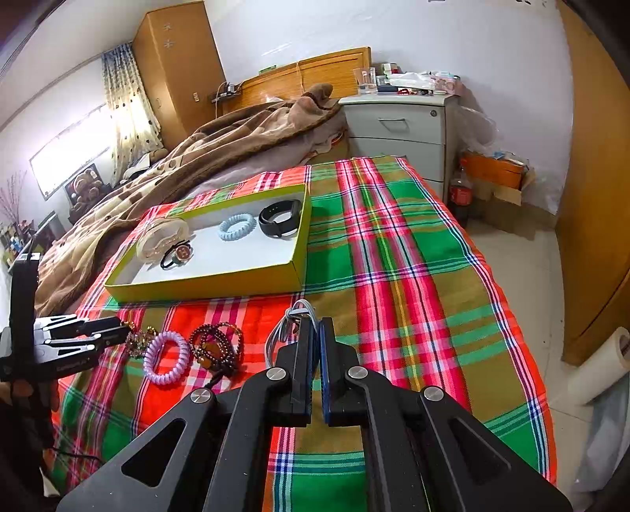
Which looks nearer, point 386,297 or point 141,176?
point 386,297

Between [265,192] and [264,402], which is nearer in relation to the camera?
[264,402]

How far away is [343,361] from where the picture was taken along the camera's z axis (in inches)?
3.43

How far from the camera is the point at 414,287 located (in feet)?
0.601

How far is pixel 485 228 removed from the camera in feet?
2.938

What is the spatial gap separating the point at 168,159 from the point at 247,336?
1.480 m

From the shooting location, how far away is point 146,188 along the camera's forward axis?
802 mm

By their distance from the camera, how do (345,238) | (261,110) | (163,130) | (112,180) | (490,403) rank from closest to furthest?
1. (490,403)
2. (345,238)
3. (261,110)
4. (112,180)
5. (163,130)

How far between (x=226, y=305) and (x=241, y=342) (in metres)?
0.046

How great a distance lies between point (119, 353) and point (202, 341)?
12.5cm

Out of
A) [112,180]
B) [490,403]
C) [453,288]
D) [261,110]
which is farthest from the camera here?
[112,180]

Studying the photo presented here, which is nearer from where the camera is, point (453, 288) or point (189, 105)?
point (453, 288)

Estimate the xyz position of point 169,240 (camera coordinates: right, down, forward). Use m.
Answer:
(-0.213, -0.035, 0.313)

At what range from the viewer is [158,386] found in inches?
6.15

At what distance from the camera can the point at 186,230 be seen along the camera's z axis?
12.74 inches

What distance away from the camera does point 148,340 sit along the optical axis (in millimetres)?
192

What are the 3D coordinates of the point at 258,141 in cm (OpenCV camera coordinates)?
(-17.6, -39.5, 70.0)

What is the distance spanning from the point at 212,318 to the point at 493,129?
119.7 centimetres

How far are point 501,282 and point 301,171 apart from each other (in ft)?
2.632

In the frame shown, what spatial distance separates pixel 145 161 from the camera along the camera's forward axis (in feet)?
6.091

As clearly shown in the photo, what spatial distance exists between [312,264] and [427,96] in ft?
2.630

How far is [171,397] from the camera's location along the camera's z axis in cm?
14.8

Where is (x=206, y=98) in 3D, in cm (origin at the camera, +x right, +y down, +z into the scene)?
(-93.6, -146.0, 161.3)
